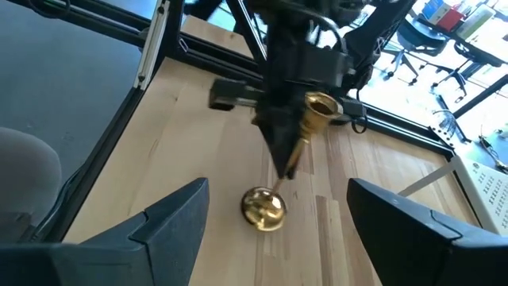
**Ignoring left-right and up-down, how far ahead of the fingers along the gripper's pointing direction is the brass candle holder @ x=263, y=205? Use cm. Just the number.**
22.3

**Ignoring left-right and up-down, how far ahead of the fingers along the gripper's pointing direction is the white perforated stand @ x=484, y=181? Use cm. Just the number.**
22.4

**The white perforated stand @ x=484, y=181 — left of the gripper or not? Answer yes or no.**
No

**What two moves in the plane normal to the approach direction would put the TCP in line with the brass candle holder? Use cm.**
left by 0.5, then down by 15.8

